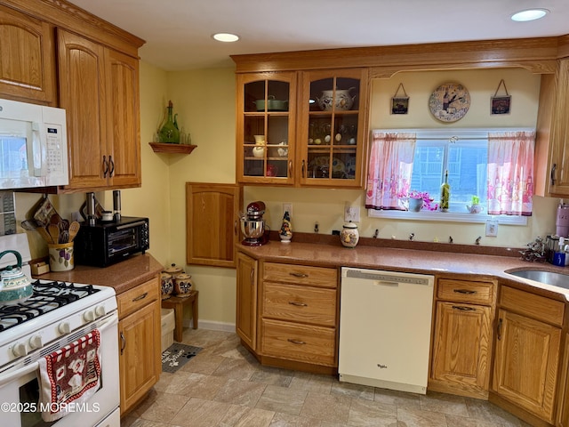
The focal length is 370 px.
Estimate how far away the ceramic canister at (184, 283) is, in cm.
342.6
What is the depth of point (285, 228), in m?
3.219
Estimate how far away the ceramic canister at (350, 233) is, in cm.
302.7
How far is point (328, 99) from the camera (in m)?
2.865
